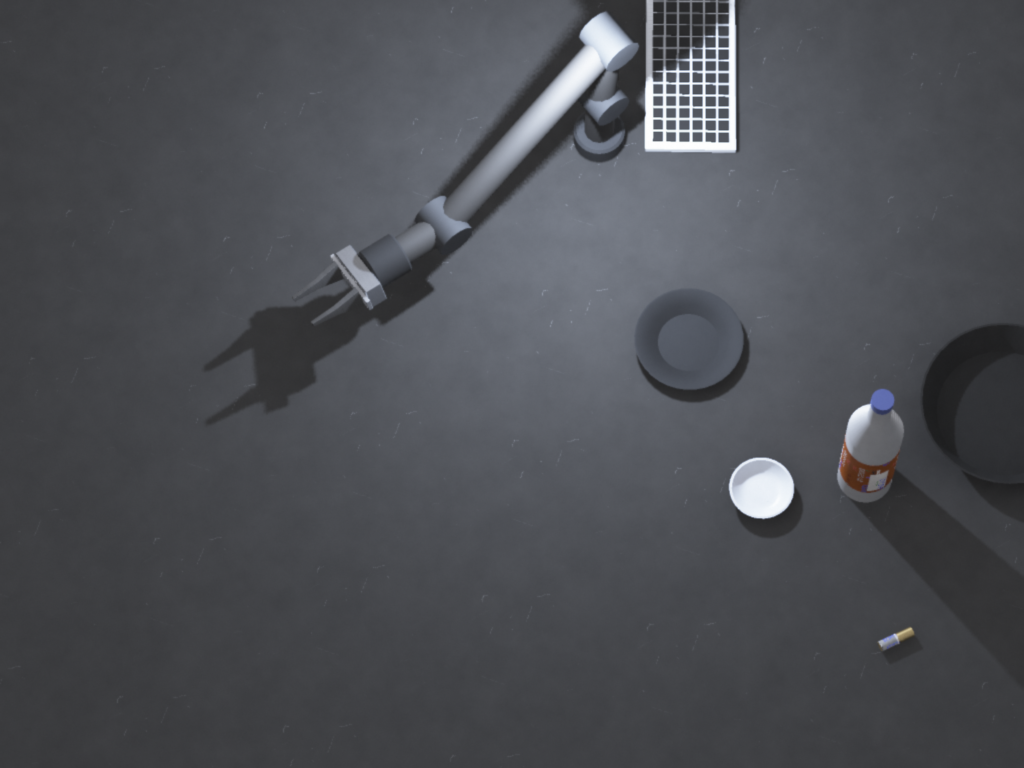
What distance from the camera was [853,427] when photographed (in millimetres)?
4956

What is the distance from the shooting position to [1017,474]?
5.139 meters

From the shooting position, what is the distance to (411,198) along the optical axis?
530.5 cm

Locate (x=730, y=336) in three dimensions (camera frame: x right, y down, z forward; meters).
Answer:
(0.309, -0.067, 5.210)

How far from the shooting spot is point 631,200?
530.0 centimetres

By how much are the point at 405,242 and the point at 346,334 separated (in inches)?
7.45

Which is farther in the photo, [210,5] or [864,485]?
[210,5]

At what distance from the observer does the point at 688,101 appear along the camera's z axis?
533.7 cm

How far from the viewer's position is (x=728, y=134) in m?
5.318

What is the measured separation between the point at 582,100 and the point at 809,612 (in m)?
0.787

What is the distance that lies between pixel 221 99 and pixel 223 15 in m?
0.136

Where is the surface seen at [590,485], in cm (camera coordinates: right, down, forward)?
(11.0, 14.2, 514.4)

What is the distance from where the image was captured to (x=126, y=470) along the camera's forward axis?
5.158 metres

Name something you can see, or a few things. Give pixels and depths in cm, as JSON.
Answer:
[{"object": "bottle", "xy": [871, 449], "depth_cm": 494.9}, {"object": "bowl", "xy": [761, 488], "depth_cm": 513.5}]

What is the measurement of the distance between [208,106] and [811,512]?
1063 millimetres

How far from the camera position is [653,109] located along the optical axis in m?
5.333
